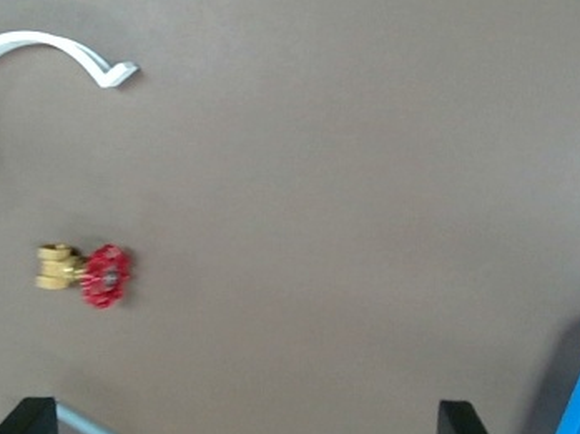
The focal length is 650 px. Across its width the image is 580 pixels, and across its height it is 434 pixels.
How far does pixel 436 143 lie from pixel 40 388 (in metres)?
0.403

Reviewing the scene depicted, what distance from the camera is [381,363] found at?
54.6 centimetres

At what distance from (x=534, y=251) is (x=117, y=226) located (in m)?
0.346

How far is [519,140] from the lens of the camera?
511 mm

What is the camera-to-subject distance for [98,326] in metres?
0.562

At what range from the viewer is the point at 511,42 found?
501mm

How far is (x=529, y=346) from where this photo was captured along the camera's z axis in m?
0.534

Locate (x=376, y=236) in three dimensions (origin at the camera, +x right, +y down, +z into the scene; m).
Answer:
(0.071, 0.016, 0.531)

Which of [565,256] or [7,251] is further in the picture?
[7,251]

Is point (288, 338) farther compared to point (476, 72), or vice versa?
point (288, 338)

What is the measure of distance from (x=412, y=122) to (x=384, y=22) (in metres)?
0.082

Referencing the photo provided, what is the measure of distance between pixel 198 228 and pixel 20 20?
228 millimetres

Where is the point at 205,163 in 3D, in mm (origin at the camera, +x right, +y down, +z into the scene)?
(-70, -44, 534)

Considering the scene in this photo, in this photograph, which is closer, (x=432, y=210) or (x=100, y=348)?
(x=432, y=210)

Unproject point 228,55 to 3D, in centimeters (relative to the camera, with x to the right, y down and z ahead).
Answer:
(-5.0, -13.1, 51.9)

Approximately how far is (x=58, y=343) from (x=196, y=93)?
0.250 m

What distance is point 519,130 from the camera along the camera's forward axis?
510 mm

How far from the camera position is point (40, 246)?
55.6cm

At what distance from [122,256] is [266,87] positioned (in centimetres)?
18.3

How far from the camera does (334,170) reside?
1.726 feet

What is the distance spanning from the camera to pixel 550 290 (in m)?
0.526
